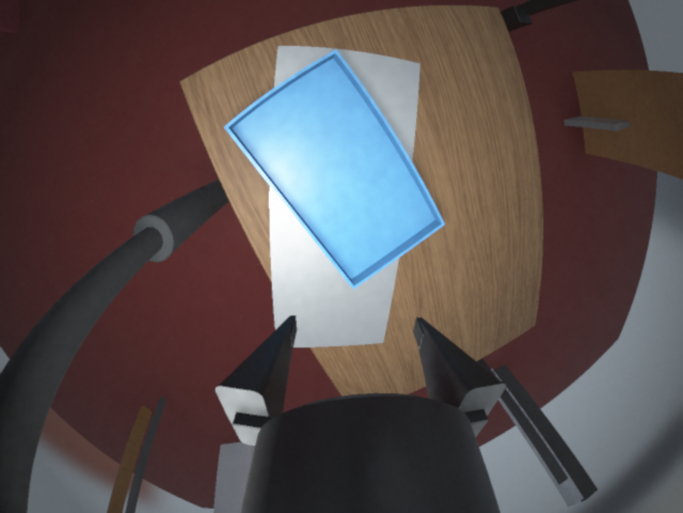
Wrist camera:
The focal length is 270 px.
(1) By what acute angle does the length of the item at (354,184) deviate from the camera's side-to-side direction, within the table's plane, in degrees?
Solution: 55°
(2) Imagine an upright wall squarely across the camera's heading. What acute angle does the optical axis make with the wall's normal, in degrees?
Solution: 65°
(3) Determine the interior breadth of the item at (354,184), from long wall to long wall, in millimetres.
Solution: 195 mm
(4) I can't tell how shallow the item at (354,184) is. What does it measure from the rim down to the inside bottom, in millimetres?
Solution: 26 mm
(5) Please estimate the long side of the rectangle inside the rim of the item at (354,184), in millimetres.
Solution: 339 mm
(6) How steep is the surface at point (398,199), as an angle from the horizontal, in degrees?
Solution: 0°
